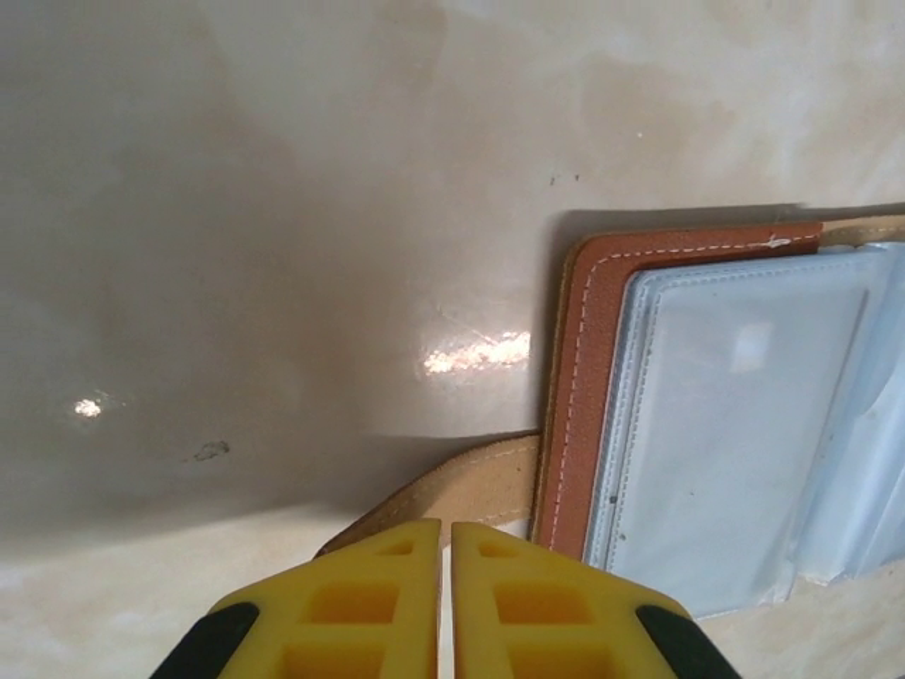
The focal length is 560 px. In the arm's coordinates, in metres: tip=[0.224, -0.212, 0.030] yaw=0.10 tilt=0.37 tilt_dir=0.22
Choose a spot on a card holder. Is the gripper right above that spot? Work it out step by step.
Card holder: at (733, 352)
Where the gripper would land: (417, 488)
Gap right in the image ~ 0.064 m
Gap up in the image ~ 0.023 m
Image right, in the arm's axes = (cos(yaw), sin(yaw)) = (cos(0.10), sin(0.10)) = (0.995, 0.100)
Image up, in the arm's axes = (-sin(yaw), cos(yaw)) = (-0.100, 0.995)
Move = gap right * image right + gap up * image up = 0.064 * (0.995, 0.100) + 0.023 * (-0.100, 0.995) = (0.061, 0.029) m
Goal = tip + move = (0.224, -0.212) + (0.061, 0.029) = (0.285, -0.183) m
Length of the move = sqrt(0.061**2 + 0.029**2) = 0.068 m
Lined up (within 0.02 m)? 0.068 >= 0.02, so no
